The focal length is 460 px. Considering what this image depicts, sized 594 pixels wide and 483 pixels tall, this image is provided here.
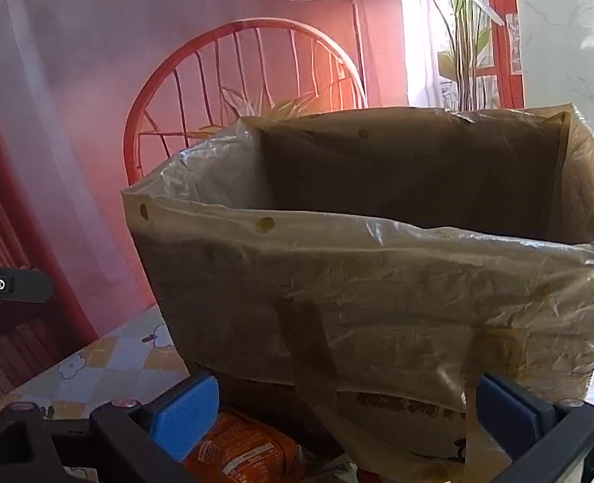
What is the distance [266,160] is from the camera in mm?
445

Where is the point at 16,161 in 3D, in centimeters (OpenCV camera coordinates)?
(-32.8, -9.4, 47.4)

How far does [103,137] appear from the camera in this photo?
53.5cm

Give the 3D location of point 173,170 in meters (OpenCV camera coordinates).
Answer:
(-0.093, -0.053, 0.341)

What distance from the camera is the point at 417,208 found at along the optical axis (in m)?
0.403

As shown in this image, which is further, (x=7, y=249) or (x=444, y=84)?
(x=444, y=84)

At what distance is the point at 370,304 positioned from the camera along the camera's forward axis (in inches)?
9.53

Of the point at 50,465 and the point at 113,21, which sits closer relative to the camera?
the point at 50,465

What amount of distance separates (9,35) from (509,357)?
0.560m

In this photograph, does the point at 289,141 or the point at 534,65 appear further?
the point at 534,65

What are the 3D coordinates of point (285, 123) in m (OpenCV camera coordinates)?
(-0.012, -0.110, 0.430)

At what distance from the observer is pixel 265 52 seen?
2.034 ft

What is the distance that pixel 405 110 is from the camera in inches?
15.06

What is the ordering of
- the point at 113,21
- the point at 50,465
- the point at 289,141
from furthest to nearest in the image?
the point at 113,21 → the point at 289,141 → the point at 50,465

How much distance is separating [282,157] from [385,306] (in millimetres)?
237

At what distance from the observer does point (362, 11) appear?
2.252ft

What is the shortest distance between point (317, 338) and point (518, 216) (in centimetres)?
21.1

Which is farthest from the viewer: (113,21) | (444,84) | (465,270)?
(444,84)

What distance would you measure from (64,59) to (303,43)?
0.340 metres

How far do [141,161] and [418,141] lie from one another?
0.358m

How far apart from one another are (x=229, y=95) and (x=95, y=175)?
8.17 inches

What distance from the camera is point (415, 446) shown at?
0.302 metres

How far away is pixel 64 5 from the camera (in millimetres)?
445
